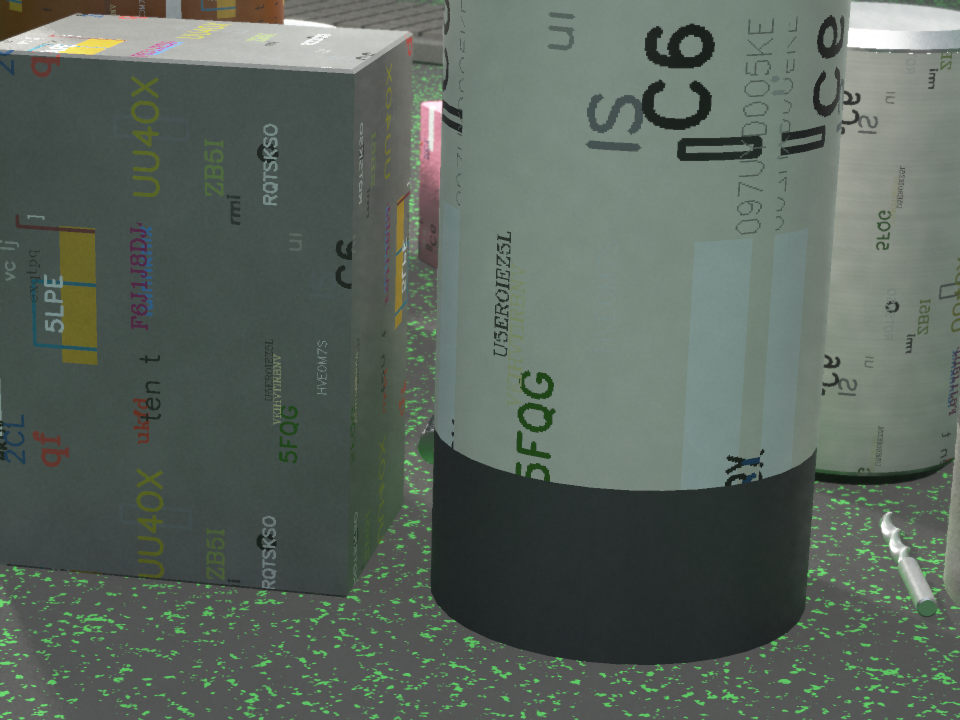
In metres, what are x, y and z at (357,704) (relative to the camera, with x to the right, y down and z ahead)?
(-0.025, 0.071, 0.466)

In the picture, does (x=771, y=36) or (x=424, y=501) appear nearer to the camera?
(x=771, y=36)

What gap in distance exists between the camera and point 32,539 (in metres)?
0.530

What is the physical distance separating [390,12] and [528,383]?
918 mm

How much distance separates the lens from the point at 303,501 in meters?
0.516

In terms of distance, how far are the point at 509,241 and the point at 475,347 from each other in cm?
2.7

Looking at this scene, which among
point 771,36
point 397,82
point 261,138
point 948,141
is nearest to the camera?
point 771,36

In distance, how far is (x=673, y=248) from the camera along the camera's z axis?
0.464 metres

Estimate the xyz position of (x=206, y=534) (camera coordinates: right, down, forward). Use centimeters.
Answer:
(-6.3, 4.0, 52.2)

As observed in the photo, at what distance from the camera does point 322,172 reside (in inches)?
19.43

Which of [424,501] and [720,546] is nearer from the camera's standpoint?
[720,546]

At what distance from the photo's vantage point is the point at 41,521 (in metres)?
0.528

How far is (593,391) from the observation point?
473 millimetres

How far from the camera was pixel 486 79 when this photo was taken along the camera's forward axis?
0.470 metres

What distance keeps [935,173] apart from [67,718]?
0.266 meters

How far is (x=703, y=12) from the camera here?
1.479ft

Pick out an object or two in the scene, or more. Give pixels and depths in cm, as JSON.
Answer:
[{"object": "box", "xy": [203, 299], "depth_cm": 50.6}]

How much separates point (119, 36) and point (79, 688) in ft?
0.502
